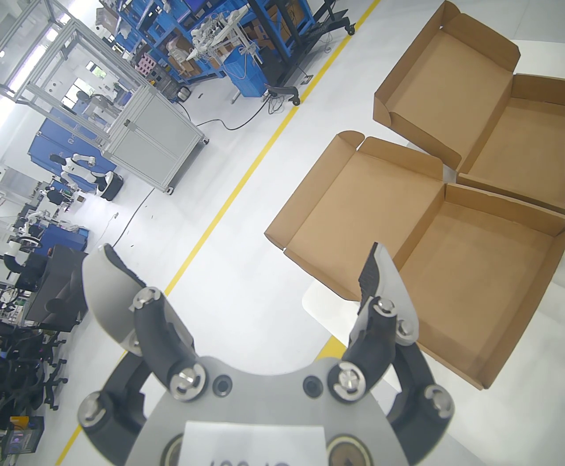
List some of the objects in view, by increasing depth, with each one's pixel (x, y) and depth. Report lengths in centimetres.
open brown cardboard box: [475, 266]; 38.4 cm
blue plastic bin: [245, 73]; 213.2 cm
black desk: [65, 263]; 244.2 cm
blue storage shelf: [164, 24]; 266.1 cm
cardboard box: [182, 43]; 309.8 cm
white wheeled robot: [108, 184]; 385.6 cm
blue cabinet: [51, 138]; 385.8 cm

